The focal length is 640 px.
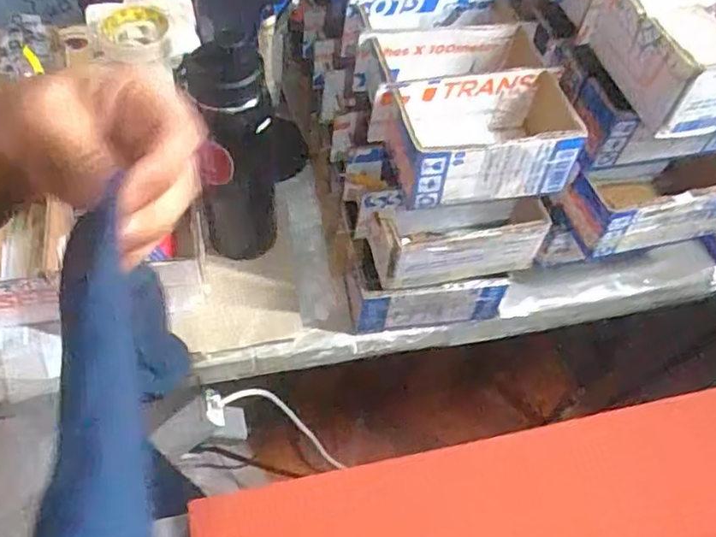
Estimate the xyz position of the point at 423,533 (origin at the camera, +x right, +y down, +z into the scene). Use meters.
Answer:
(0.044, 0.180, 0.459)

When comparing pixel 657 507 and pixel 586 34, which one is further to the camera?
pixel 586 34

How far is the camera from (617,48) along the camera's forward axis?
570 mm

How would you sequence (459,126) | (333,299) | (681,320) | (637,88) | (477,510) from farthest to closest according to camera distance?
(681,320), (333,299), (459,126), (637,88), (477,510)

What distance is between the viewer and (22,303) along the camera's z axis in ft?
2.095

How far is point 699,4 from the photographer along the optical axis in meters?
0.612

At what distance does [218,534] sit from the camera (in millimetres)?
461

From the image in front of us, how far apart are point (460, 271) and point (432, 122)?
5.80 inches

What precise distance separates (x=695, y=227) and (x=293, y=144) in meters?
0.510

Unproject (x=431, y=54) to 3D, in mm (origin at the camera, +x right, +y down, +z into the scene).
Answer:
(75, -220, 650)

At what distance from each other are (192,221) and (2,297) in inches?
7.78

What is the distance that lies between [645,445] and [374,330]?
281 millimetres

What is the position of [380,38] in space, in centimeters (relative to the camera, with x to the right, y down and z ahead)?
(2.2, -22.6, 61.8)

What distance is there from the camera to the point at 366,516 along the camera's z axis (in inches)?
18.35

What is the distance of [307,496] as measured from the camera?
47.1 cm

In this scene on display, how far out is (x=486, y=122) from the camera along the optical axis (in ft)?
2.105

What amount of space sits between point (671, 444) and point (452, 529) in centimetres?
17.8

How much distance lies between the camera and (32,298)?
0.635 m

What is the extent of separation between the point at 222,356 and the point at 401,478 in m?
0.267

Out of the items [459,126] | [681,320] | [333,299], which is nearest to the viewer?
[459,126]

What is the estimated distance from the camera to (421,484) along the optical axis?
1.536 feet

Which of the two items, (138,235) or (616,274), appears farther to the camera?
(616,274)

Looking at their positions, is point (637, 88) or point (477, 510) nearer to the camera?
point (477, 510)
